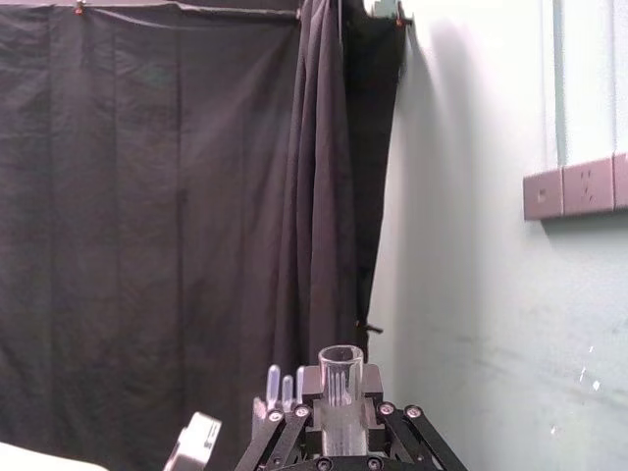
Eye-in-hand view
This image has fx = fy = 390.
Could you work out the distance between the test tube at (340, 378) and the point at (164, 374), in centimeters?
117.1 cm.
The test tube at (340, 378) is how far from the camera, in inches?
5.9 in.
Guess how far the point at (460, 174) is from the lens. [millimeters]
1014 mm.
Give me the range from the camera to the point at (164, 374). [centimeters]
116.2 cm.
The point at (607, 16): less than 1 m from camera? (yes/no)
Yes.
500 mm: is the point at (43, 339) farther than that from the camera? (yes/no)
Yes.
